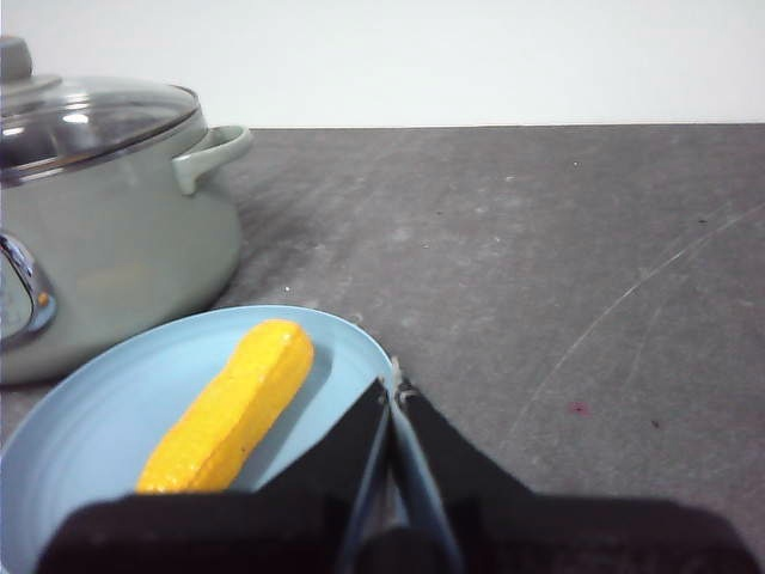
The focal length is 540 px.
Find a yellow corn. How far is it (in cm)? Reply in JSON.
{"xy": [200, 455], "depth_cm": 24.1}
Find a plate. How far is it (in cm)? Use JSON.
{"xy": [84, 443], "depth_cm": 29.2}
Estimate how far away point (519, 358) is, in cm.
33.1
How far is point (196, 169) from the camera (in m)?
0.34
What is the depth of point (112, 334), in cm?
33.4
